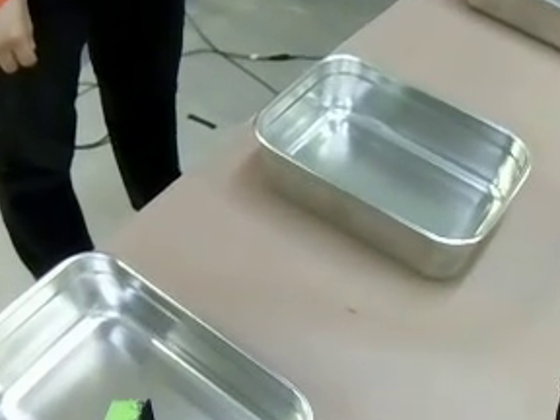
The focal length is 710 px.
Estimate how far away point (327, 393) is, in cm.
42.6
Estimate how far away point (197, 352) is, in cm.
41.6
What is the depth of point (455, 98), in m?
0.615
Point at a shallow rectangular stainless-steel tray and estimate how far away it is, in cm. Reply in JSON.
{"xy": [419, 177], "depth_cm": 54.4}
